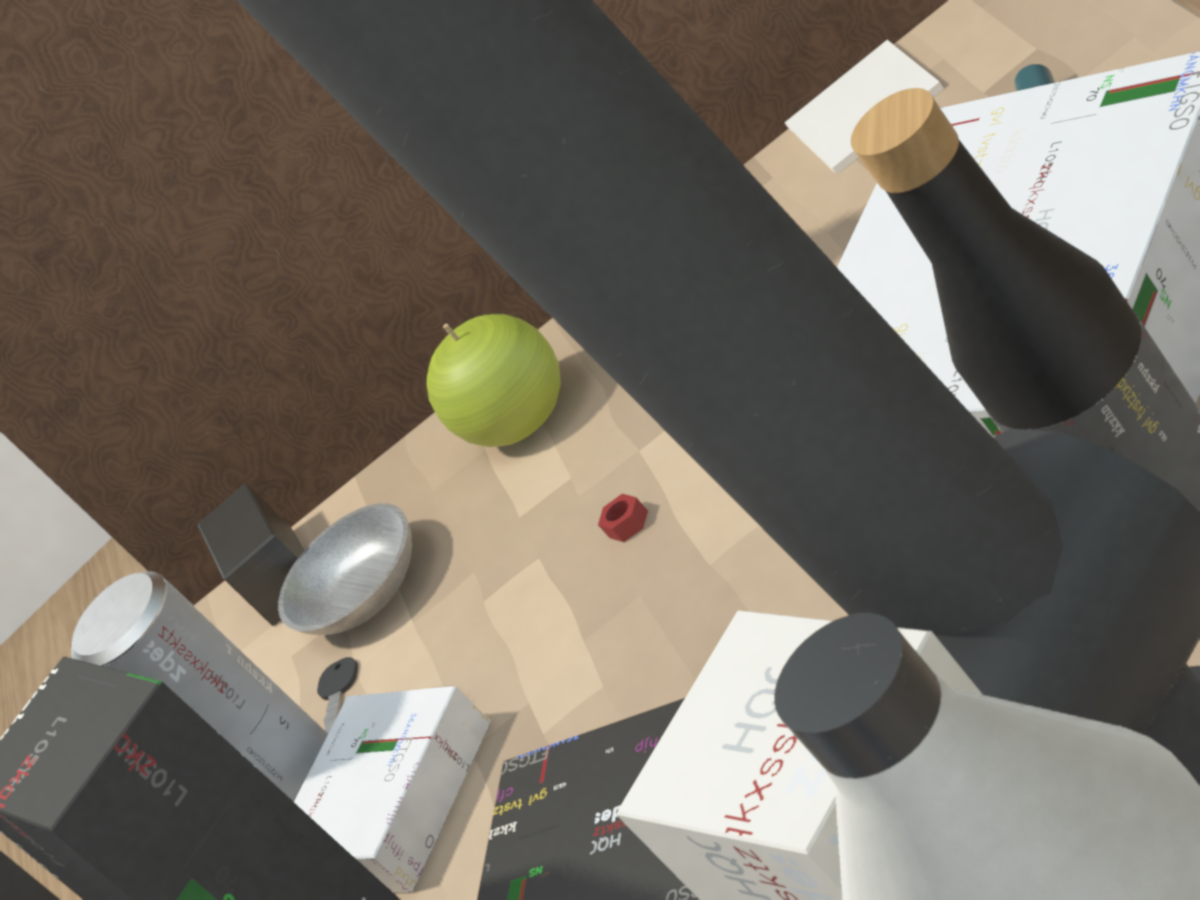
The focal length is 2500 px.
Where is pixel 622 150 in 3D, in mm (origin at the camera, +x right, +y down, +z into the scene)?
(6, -78, 647)

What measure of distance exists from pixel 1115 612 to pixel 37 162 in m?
0.741

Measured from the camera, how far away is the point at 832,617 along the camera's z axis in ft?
3.346

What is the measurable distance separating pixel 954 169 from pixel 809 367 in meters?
0.142

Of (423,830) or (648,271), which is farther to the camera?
(423,830)

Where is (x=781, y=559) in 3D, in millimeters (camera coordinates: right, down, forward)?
(77, 47, 1065)

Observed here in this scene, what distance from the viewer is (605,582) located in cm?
112.9

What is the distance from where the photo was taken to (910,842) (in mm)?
507

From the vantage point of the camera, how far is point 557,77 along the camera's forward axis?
63.7cm

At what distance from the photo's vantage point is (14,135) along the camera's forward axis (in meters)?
1.277

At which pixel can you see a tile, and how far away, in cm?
(853, 100), 127.8 cm

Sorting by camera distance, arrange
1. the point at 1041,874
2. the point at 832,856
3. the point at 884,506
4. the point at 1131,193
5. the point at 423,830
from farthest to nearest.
the point at 423,830 → the point at 1131,193 → the point at 884,506 → the point at 832,856 → the point at 1041,874

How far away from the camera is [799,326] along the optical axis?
2.216 feet

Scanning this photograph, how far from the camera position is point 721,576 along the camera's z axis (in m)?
1.082

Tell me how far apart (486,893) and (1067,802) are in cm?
51.9

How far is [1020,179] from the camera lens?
1040 mm

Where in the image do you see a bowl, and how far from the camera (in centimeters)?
(347, 571), 125.8 centimeters

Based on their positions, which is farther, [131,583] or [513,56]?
[131,583]

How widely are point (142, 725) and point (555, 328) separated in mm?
473
